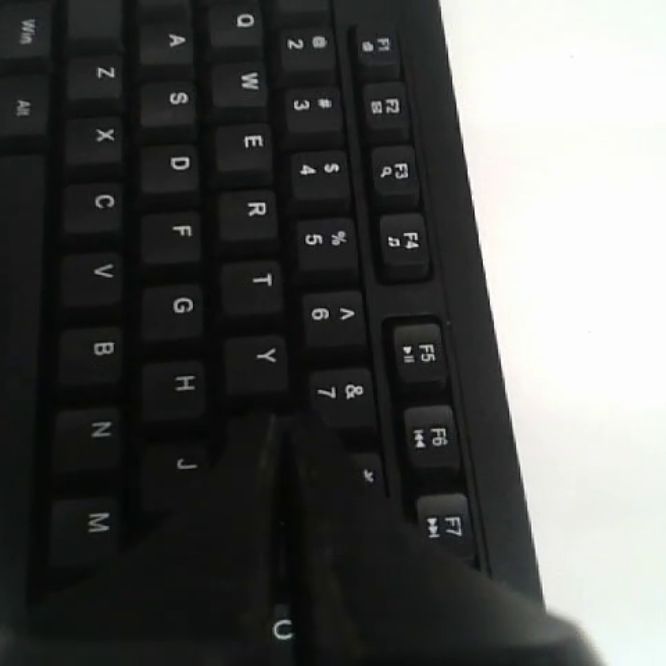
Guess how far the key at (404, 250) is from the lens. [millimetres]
164 millimeters
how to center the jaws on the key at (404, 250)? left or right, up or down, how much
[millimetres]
right 30 millimeters; up 28 millimeters
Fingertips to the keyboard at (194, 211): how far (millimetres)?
79 millimeters
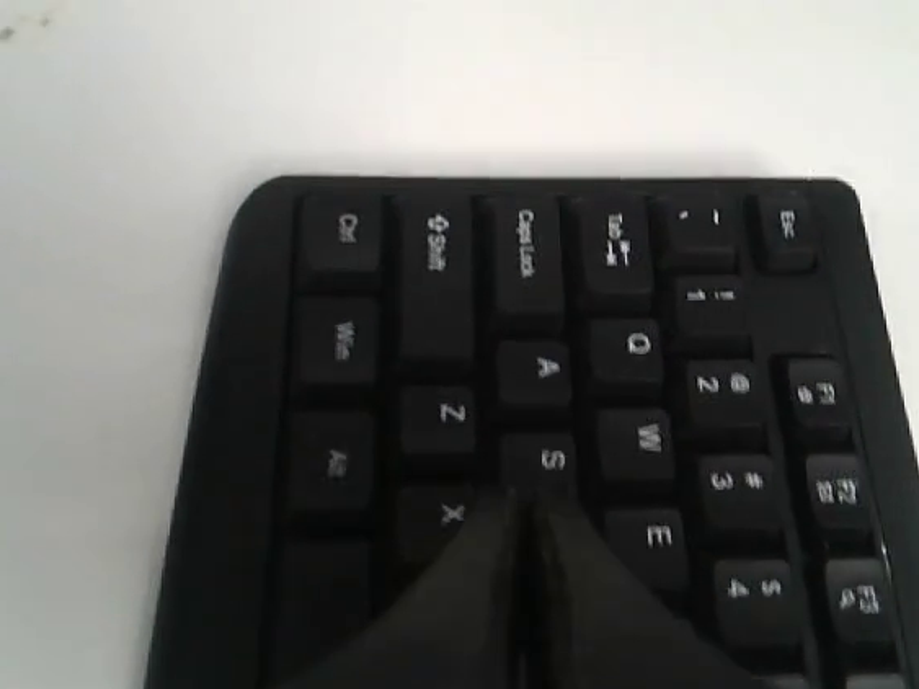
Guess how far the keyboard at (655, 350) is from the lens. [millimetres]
160 millimeters
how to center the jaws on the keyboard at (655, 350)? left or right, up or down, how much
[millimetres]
right 27 millimeters; up 19 millimeters
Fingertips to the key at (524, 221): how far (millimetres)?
79 millimeters
